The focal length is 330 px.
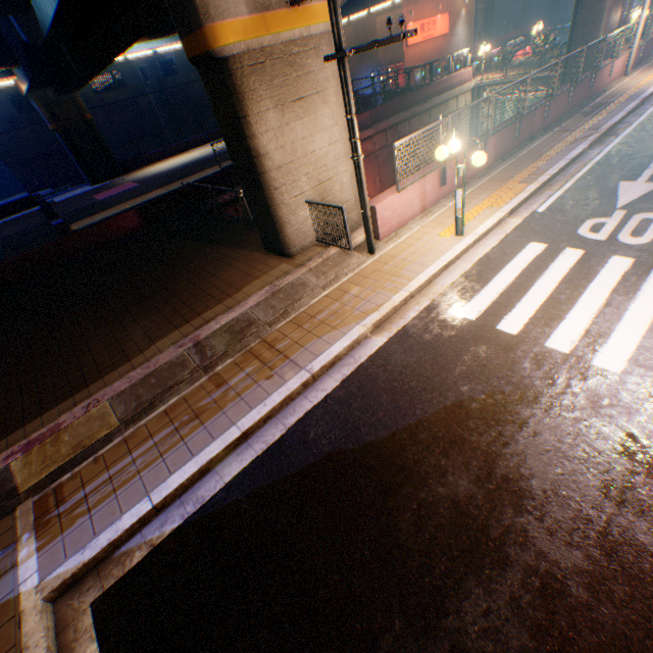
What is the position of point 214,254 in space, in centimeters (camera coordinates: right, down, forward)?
(-363, -234, 1060)

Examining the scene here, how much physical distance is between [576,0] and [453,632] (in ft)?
92.0

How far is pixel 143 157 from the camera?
31.6 metres

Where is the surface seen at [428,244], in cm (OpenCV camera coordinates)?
(259, -210, 834)

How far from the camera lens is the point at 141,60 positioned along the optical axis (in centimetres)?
3806

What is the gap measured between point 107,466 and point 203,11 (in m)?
8.10

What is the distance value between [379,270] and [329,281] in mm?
1234

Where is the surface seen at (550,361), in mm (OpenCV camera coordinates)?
(3505, 551, 5109)

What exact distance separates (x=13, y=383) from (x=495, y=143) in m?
15.3

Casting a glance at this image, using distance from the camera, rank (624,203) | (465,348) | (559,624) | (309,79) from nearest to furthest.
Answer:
(559,624) → (465,348) → (309,79) → (624,203)

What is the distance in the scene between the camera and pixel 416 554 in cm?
361

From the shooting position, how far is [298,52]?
7215 millimetres

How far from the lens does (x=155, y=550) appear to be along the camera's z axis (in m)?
4.27

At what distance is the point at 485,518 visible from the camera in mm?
3717

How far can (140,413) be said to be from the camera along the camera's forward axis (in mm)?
5926

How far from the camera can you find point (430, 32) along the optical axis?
31391 millimetres

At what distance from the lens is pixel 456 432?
4.58 m

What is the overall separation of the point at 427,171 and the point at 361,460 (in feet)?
25.8

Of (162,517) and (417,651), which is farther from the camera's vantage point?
(162,517)

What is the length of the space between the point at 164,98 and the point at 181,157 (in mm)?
17841

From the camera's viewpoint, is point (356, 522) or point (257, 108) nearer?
point (356, 522)

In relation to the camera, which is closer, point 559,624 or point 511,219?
point 559,624

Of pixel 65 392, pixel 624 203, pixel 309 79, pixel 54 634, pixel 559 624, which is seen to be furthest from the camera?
pixel 624 203
